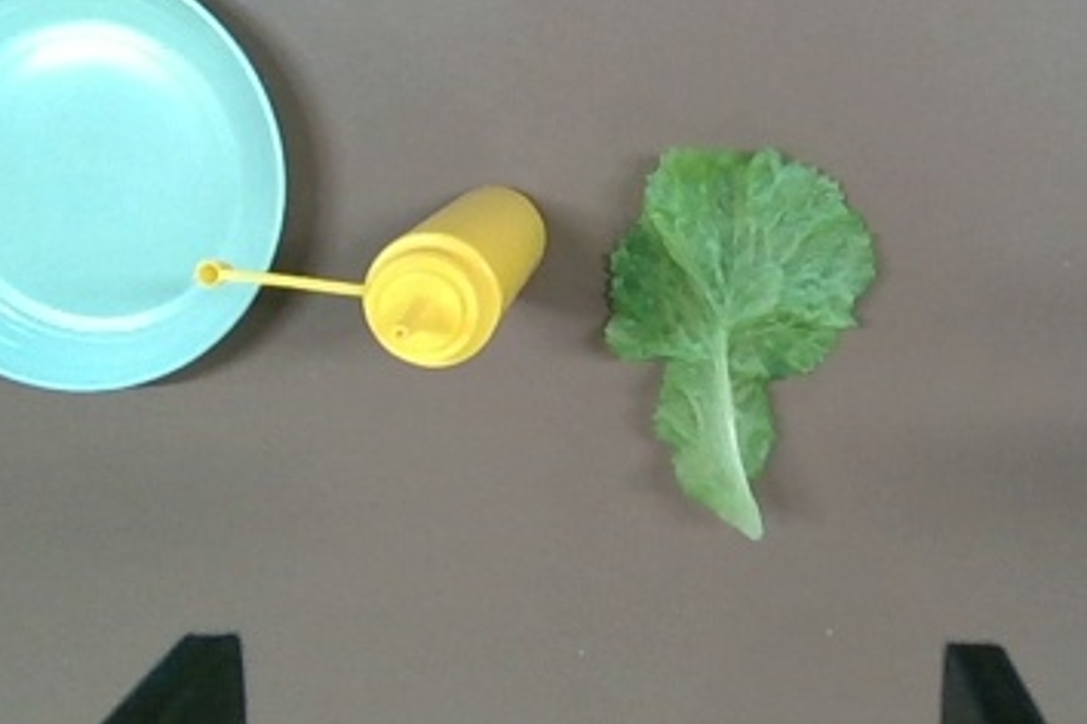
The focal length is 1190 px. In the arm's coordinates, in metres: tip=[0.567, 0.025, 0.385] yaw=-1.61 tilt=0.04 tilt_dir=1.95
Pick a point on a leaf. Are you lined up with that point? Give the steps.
Leaf: pixel (741, 277)
Where the gripper would land: (681, 263)
Error right in the image ≈ 0.026 m
Error up in the image ≈ -0.007 m
Image right, in the arm's axes = (cos(yaw), sin(yaw)) = (cos(-1.61), sin(-1.61)) = (-0.039, -0.999)
Image up, in the arm's axes = (-sin(yaw), cos(yaw)) = (0.999, -0.039)
Move = error right × image right + error up × image up = 0.026 × (-0.039, -0.999) + (-0.007) × (0.999, -0.039) = (-0.008, -0.026) m
New position = tip + move = (0.567, 0.025) + (-0.008, -0.026) = (0.559, -0.001) m
Distance to move = √((-0.008)² + (-0.026)²) = 0.027 m
Lined up (within 0.02 m)? 0.027 ≥ 0.02, so no
